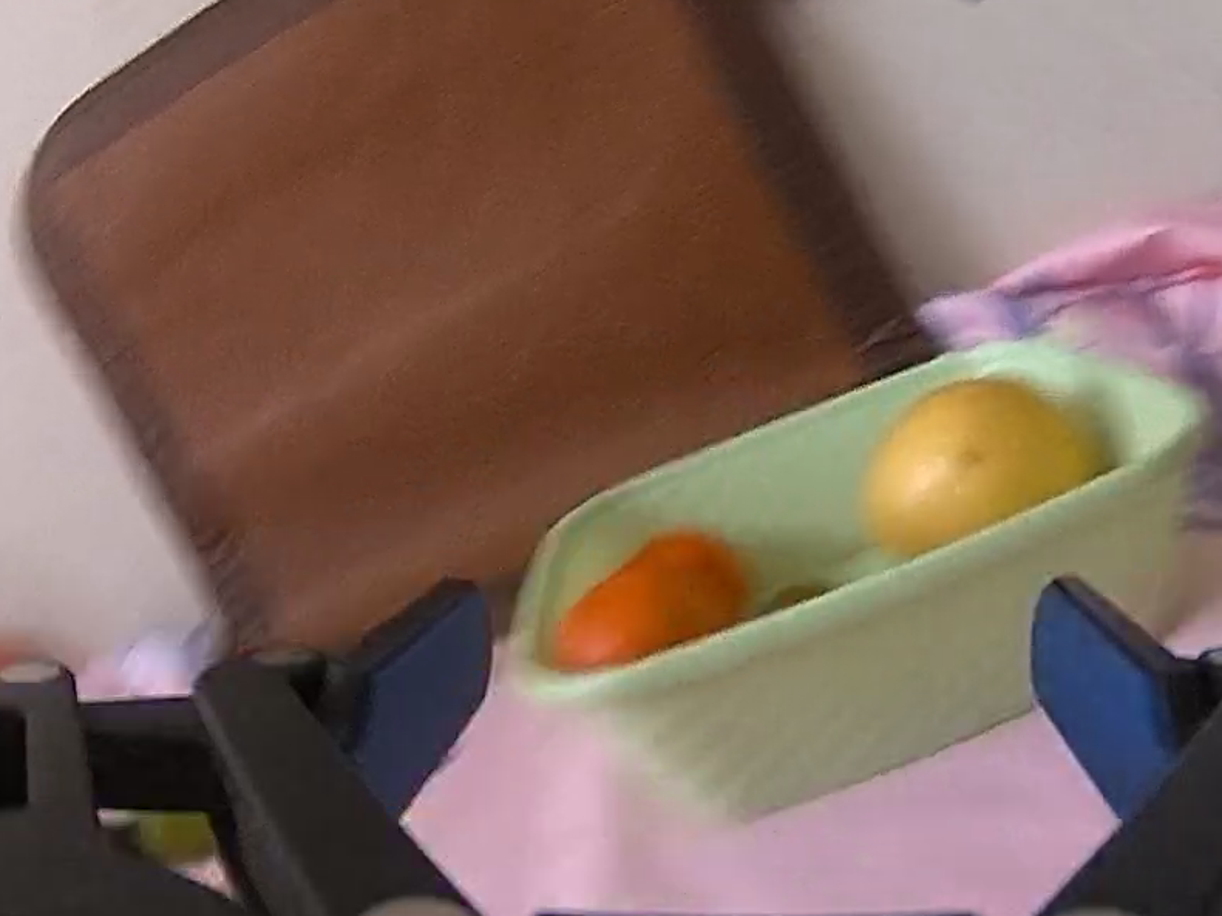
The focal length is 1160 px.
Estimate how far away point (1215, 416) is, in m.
0.363
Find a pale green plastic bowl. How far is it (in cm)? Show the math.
Pixel: (811, 698)
Opposite edges: (548, 707), (1195, 452)
Apparent size = sqrt((1195 - 548)^2 + (707 - 452)^2) = 695 px
Real size: about 14.9 cm
Depth = focal length * real size / apparent size = 1160 * 14.9 / 695 = 24.9 cm
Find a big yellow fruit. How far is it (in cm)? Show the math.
Pixel: (975, 454)
Opposite edges: (862, 502), (1066, 412)
Apparent size = sqrt((1066 - 862)^2 + (502 - 412)^2) = 223 px
Real size: about 6.0 cm
Depth = focal length * real size / apparent size = 1160 * 6.0 / 223 = 31.2 cm
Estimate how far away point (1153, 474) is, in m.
0.234
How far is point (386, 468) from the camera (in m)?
0.529
